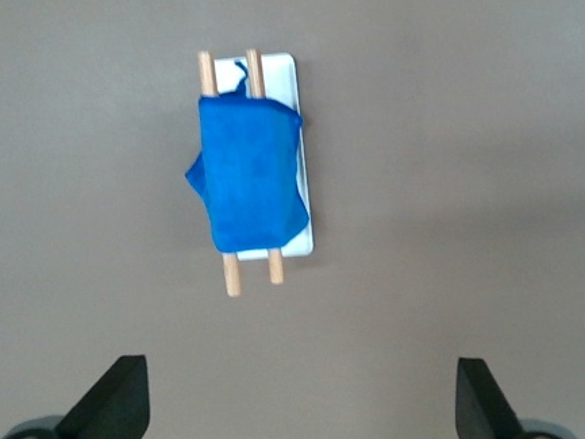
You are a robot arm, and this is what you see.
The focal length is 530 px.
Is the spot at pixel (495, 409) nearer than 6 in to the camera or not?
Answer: yep
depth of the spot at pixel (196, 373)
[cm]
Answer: about 71.0 cm
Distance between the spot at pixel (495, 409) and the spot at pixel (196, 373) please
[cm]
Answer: about 63.5 cm
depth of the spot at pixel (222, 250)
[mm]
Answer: about 532 mm
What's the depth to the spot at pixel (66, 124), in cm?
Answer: about 65.9 cm
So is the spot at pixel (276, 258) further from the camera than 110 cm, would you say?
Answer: nope
